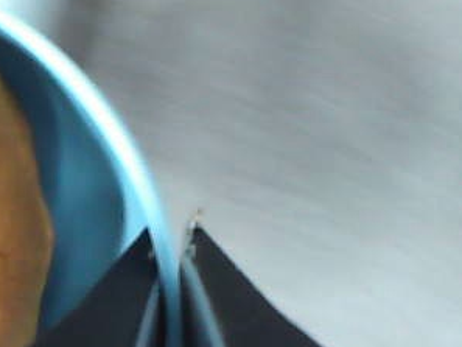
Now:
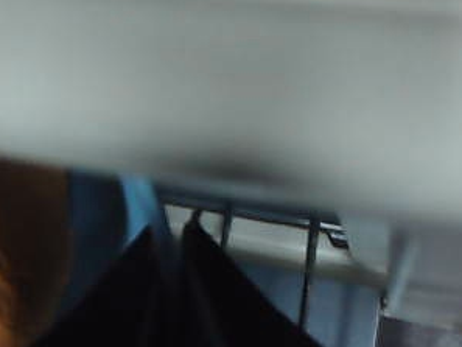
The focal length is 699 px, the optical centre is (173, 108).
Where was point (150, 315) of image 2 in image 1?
on the gripper
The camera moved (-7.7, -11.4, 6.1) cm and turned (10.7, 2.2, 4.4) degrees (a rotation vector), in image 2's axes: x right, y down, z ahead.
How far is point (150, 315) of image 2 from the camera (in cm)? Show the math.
Match in image 1: it moves with the camera, so can't triangulate
Estimated depth ≈ 9.9 cm
